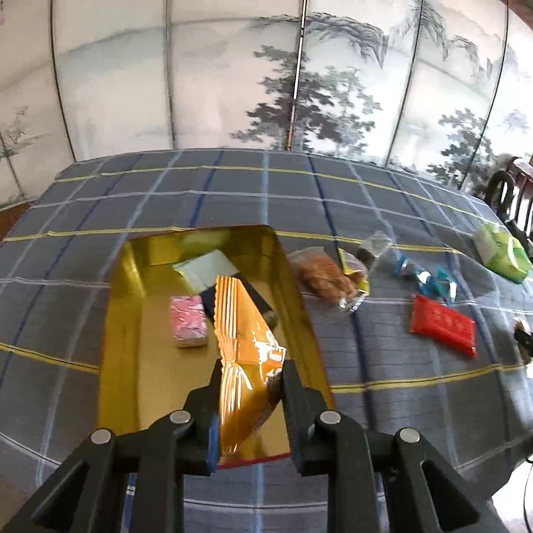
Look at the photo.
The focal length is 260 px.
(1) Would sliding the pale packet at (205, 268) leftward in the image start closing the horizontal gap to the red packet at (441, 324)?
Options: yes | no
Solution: no
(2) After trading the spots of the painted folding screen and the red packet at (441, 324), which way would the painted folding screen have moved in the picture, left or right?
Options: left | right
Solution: right
